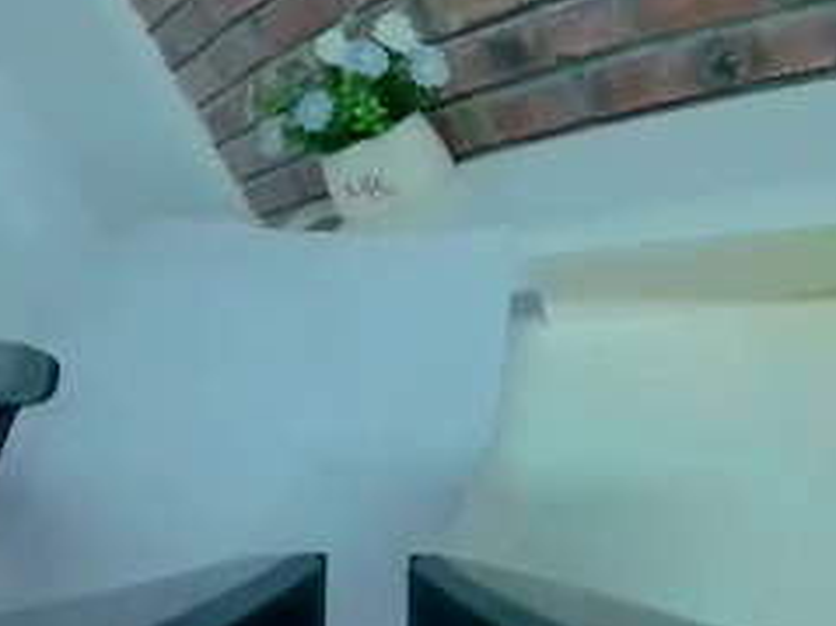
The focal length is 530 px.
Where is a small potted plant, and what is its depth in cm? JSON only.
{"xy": [355, 113], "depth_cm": 44.1}
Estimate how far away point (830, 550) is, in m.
0.12
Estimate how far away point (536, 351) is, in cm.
25.3
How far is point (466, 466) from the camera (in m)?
0.21
